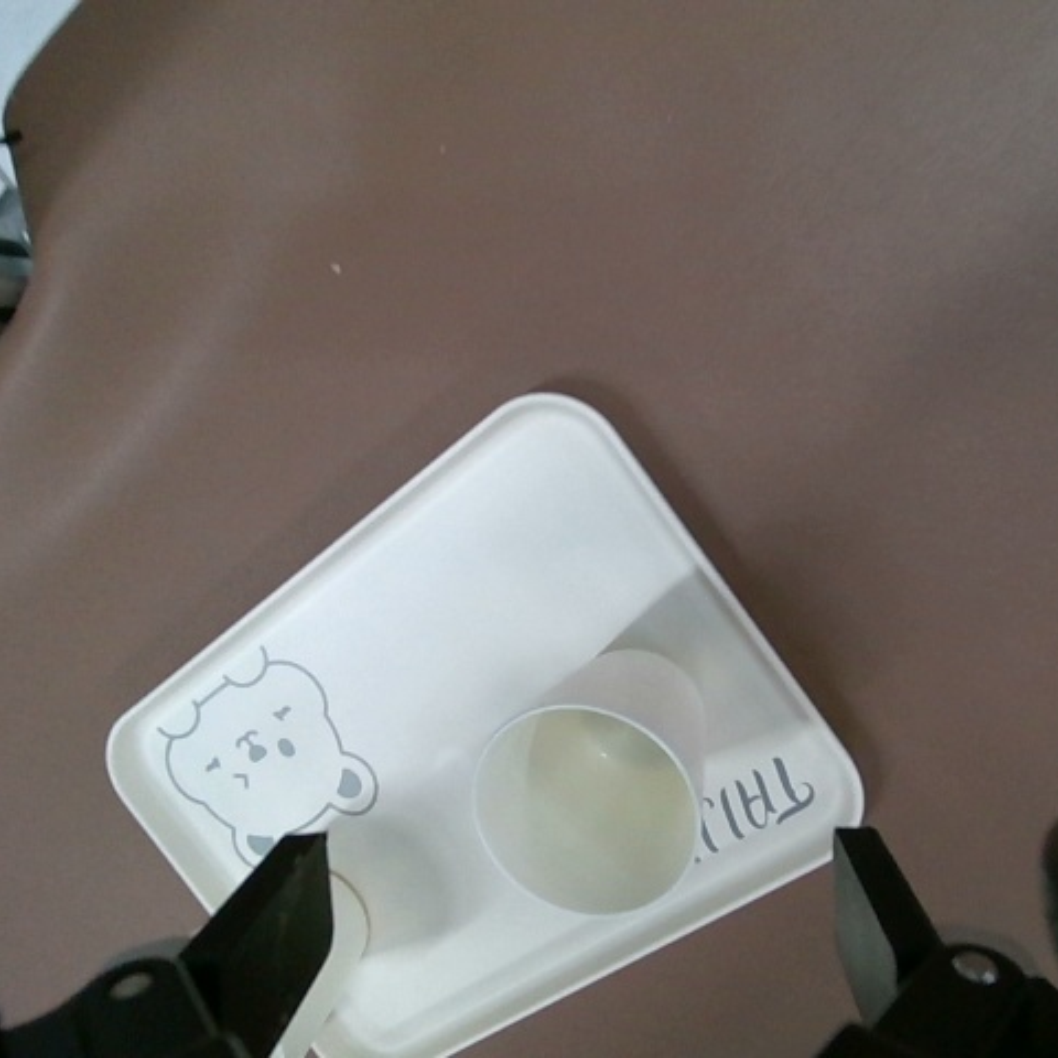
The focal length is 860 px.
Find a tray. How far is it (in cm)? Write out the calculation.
Pixel: (340, 715)
Opposite edges: (321, 554), (632, 959)
Apparent size = √((632 - 321)² + (959 - 554)²) = 511 px
Real size ≈ 22.5 cm
Depth = focal length × real size / apparent size = 860 × 22.5 / 511 = 37.9 cm
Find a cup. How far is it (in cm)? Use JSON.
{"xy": [591, 781], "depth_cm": 33.6}
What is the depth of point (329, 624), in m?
0.378
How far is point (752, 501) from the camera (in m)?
0.330
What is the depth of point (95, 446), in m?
0.389
